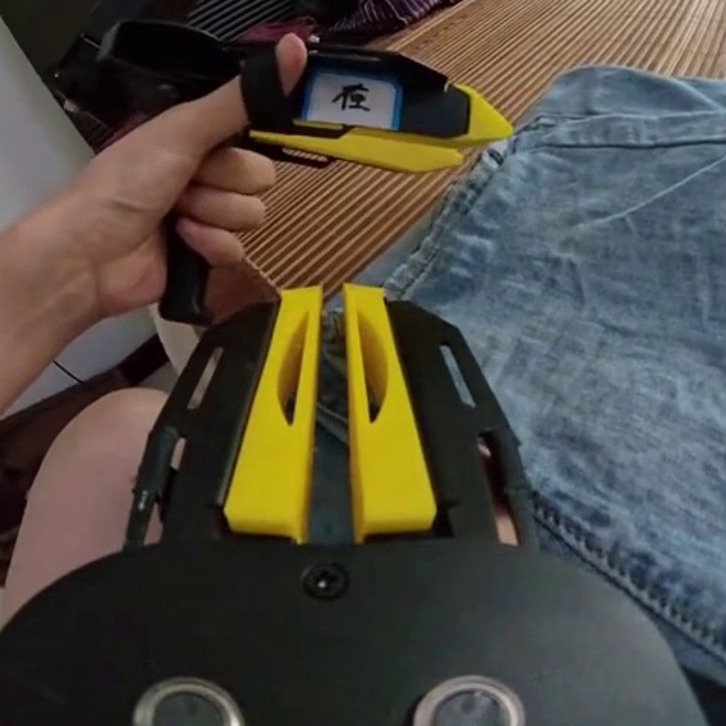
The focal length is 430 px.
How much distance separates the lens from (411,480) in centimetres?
7.2

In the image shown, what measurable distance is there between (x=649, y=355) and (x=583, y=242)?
2.38 inches

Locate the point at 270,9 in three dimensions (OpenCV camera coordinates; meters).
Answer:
(-0.198, -0.749, 0.707)

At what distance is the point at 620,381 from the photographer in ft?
0.441

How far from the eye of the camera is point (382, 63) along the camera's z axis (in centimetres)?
13.8

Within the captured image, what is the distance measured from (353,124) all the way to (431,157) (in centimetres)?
3.4

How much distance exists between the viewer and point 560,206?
7.21 inches

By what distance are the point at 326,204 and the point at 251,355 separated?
0.843 feet

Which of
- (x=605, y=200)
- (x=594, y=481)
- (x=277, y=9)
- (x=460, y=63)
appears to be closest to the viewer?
(x=594, y=481)

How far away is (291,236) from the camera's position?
314 millimetres

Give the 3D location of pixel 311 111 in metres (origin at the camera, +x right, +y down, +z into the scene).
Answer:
(-0.019, -0.092, 0.141)

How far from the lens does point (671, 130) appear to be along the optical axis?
0.163 m

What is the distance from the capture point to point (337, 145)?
0.148m

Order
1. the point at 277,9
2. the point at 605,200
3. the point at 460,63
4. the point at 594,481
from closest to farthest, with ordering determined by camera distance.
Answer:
the point at 594,481 → the point at 605,200 → the point at 460,63 → the point at 277,9

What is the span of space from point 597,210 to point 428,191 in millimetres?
134

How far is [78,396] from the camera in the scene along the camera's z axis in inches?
41.09

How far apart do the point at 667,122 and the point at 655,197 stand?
0.054 meters

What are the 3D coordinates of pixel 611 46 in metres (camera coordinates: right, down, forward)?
(0.239, -0.270, 0.287)

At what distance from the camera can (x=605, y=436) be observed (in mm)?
128

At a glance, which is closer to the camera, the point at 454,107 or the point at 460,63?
the point at 454,107

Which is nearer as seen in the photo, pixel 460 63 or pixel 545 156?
pixel 545 156

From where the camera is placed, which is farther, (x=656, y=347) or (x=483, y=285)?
(x=483, y=285)

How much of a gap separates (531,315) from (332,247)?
6.33 inches
